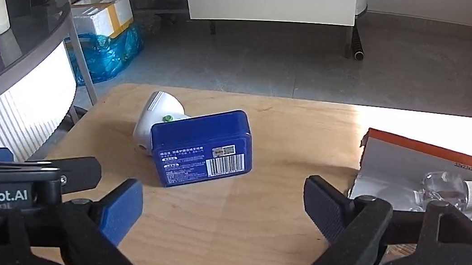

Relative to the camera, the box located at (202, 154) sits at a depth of 298 millimeters.
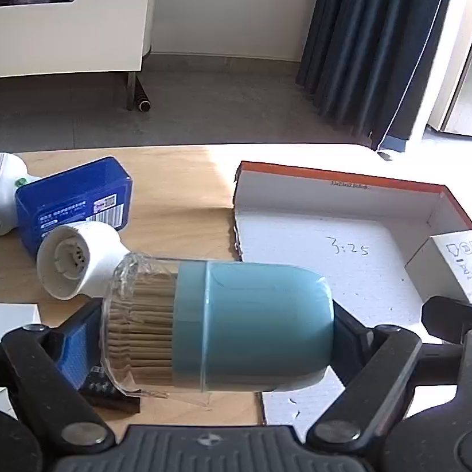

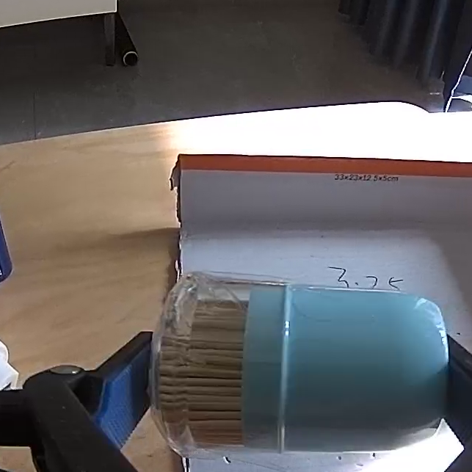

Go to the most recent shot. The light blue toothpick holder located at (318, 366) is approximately 38 millimeters in width.
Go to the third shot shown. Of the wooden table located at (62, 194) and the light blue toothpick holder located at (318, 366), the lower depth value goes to the light blue toothpick holder.
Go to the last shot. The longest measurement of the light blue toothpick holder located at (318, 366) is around 65 millimeters.
